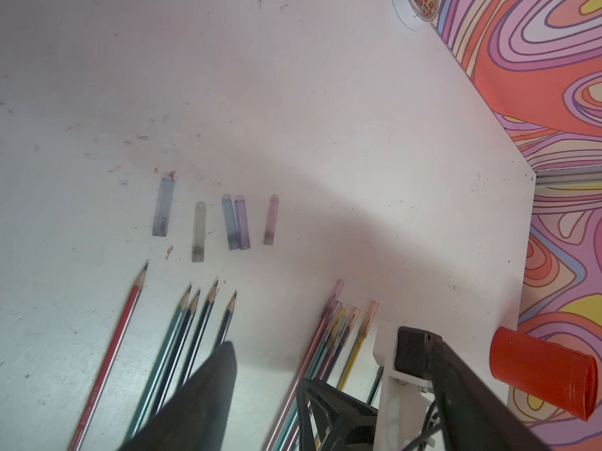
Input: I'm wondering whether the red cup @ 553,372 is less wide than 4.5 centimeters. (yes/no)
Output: no
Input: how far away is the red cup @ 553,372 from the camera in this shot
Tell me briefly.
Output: 49.5 centimeters or so.
